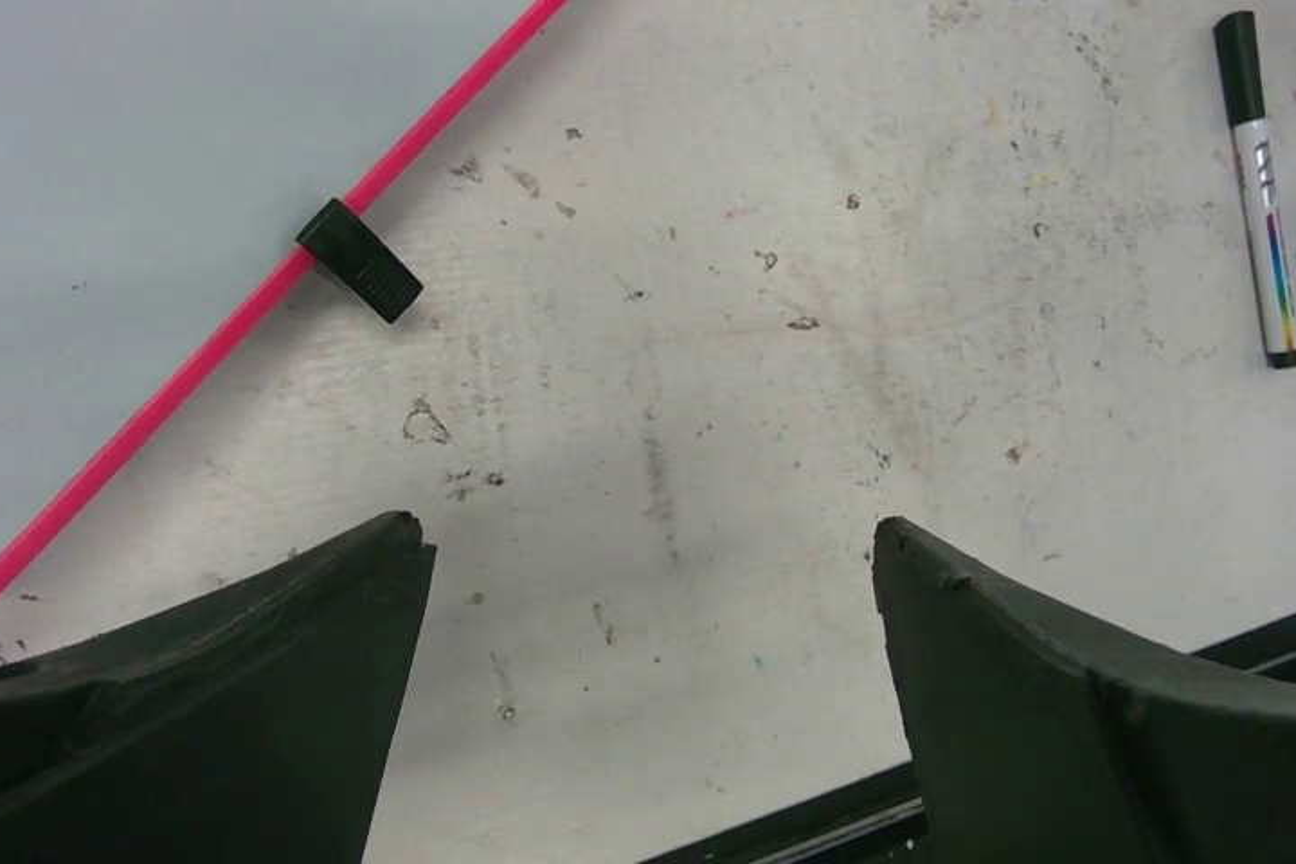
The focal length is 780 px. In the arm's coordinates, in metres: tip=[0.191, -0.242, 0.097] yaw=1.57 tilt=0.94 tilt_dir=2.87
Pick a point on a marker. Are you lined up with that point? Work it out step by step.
Marker: pixel (1273, 247)
Spot straight below the gripper: (559, 500)
Offset right in the picture ~ 0.286 m
Offset up in the picture ~ 0.099 m
Picture right, in the arm's axes = (cos(yaw), sin(yaw)) = (cos(1.57), sin(1.57)) = (0.001, 1.000)
Picture up, in the arm's axes = (-sin(yaw), cos(yaw)) = (-1.000, 0.001)
Move = offset right * picture right + offset up * picture up = 0.286 * (0.001, 1.000) + 0.099 * (-1.000, 0.001) = (-0.099, 0.286) m
New position = tip + move = (0.191, -0.242) + (-0.099, 0.286) = (0.092, 0.044) m
Length of the move = sqrt((-0.099)**2 + 0.286**2) = 0.303 m
Lined up (within 0.02 m)? 0.303 >= 0.02, so no
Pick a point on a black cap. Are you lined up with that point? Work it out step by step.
Black cap: pixel (1230, 44)
Spot straight below the gripper: (559, 500)
Offset right in the picture ~ 0.258 m
Offset up in the picture ~ 0.175 m
Picture right, in the arm's axes = (cos(yaw), sin(yaw)) = (cos(1.57), sin(1.57)) = (0.001, 1.000)
Picture up, in the arm's axes = (-sin(yaw), cos(yaw)) = (-1.000, 0.001)
Move = offset right * picture right + offset up * picture up = 0.258 * (0.001, 1.000) + 0.175 * (-1.000, 0.001) = (-0.175, 0.258) m
New position = tip + move = (0.191, -0.242) + (-0.175, 0.258) = (0.016, 0.016) m
Length of the move = sqrt((-0.175)**2 + 0.258**2) = 0.312 m
Lined up (within 0.02 m)? 0.312 >= 0.02, so no
